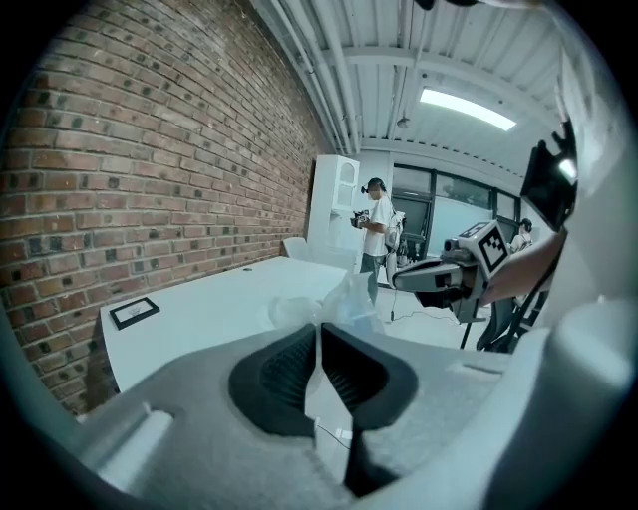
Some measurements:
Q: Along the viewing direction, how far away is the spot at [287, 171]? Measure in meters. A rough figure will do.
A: 1.2 m
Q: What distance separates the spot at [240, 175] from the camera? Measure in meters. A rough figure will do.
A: 0.8 m
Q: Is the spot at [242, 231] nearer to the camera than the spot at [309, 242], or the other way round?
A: the spot at [242, 231]
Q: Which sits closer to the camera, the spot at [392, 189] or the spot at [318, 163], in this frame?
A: the spot at [318, 163]
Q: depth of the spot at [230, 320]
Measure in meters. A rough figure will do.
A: 0.4 m
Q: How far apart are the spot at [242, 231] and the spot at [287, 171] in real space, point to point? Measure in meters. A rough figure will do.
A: 0.7 m
